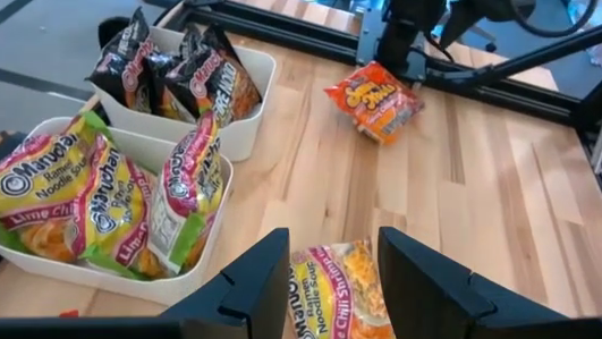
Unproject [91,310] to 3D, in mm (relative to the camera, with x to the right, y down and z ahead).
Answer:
(-193, 129, 330)

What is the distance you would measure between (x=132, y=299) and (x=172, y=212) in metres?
0.135

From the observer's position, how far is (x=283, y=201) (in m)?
0.453

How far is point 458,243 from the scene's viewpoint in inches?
18.22

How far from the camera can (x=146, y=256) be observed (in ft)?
0.999

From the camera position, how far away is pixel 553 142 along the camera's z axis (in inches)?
25.54

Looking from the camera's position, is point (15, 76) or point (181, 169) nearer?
point (181, 169)

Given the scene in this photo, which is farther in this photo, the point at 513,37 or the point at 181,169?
the point at 513,37

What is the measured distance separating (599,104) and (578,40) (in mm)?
147

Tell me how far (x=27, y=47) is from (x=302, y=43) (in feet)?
5.559

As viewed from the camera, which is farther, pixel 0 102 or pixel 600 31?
pixel 0 102

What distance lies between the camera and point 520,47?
2691mm

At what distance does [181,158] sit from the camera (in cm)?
29.6

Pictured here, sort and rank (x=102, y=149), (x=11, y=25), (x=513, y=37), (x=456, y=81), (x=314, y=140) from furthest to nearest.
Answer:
(x=513, y=37) → (x=11, y=25) → (x=456, y=81) → (x=314, y=140) → (x=102, y=149)

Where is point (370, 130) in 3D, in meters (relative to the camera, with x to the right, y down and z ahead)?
(0.099, -0.055, 0.528)

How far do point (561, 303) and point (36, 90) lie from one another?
1.894 metres

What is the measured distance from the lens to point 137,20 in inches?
17.52

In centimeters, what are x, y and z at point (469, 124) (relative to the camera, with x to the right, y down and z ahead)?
(29.1, -7.8, 63.3)

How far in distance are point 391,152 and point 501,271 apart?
0.214 m

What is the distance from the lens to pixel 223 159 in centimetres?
36.8

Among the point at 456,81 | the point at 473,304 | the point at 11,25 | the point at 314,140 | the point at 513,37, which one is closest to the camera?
the point at 473,304

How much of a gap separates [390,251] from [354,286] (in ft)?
0.915

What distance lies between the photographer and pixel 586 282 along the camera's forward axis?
46.1 cm
